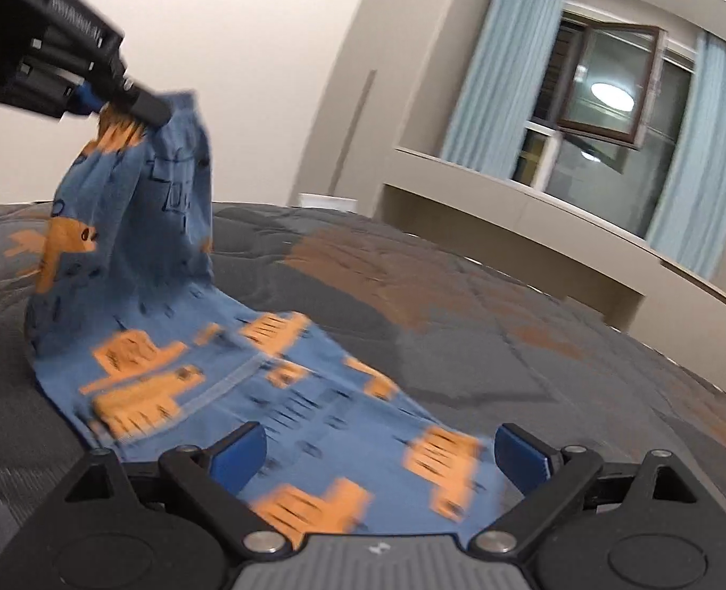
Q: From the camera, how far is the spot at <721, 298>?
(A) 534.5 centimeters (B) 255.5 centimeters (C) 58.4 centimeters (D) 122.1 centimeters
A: D
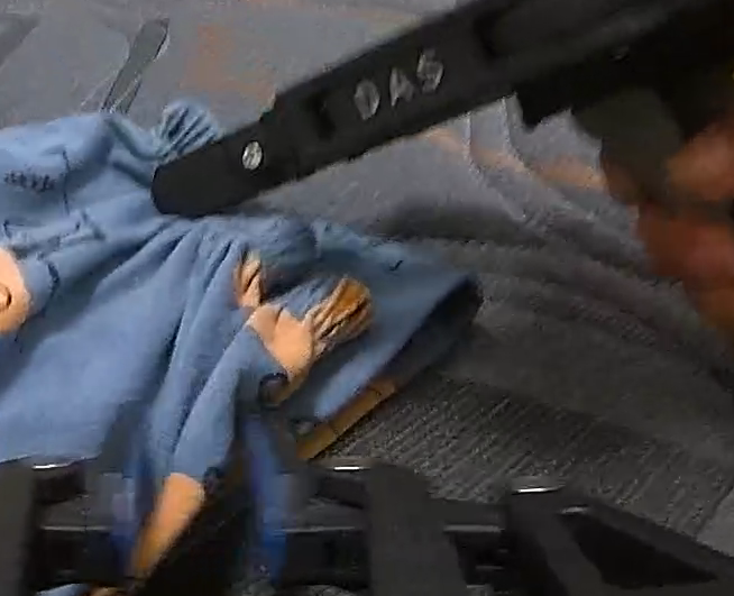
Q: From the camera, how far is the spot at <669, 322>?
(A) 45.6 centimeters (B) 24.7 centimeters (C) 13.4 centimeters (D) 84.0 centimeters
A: B
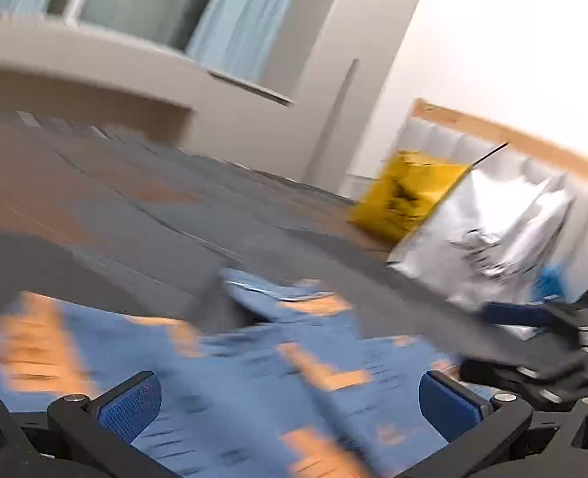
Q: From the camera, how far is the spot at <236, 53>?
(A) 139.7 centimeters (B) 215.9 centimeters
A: B
